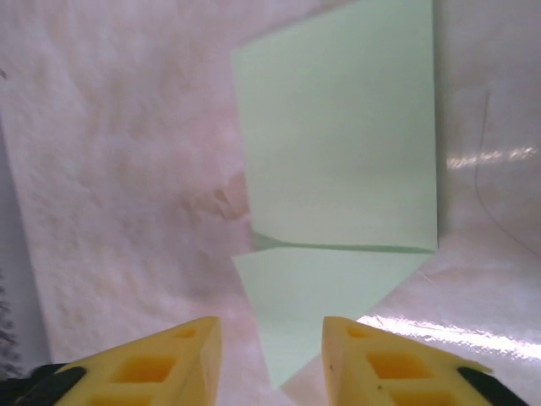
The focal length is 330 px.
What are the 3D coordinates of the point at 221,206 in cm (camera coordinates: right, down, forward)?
(-3.0, 0.0, 20.3)

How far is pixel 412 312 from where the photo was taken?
0.136 metres

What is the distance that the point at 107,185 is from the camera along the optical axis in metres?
0.298

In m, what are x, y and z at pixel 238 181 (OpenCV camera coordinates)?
(-0.018, -0.014, 0.189)

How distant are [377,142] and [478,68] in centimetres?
4.1

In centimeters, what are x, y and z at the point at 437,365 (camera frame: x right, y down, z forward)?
(3.2, 3.1, 6.4)

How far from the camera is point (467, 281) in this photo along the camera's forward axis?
0.121 m

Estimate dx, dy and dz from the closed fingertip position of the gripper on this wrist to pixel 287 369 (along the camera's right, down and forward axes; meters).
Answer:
(0.009, 0.057, 0.095)

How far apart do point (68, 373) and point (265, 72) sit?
0.482ft

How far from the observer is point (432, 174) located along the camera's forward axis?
0.123 meters

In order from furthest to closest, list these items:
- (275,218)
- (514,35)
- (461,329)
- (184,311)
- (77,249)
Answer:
(77,249), (184,311), (275,218), (461,329), (514,35)

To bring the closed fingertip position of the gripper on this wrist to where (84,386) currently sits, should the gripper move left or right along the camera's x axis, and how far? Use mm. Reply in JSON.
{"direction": "left", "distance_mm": 34}

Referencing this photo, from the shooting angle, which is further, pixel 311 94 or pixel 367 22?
pixel 311 94

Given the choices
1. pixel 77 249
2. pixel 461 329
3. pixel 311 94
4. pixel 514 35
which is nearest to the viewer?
pixel 514 35

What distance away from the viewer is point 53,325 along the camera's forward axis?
0.498 meters

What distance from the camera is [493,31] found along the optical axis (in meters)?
0.105

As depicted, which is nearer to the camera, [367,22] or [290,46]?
[367,22]

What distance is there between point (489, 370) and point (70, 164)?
0.387 m

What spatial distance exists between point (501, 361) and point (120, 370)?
0.126m

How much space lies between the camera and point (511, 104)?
0.344ft

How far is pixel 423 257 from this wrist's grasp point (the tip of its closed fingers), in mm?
71

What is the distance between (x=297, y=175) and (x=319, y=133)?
0.023 meters

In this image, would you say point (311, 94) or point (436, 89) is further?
point (311, 94)

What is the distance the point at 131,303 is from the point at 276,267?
0.192 meters

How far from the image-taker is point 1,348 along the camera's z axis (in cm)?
51.8

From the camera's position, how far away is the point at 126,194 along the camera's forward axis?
0.279 m

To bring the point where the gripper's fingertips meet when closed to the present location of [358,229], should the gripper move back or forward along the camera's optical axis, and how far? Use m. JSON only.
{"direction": "forward", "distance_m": 0.053}
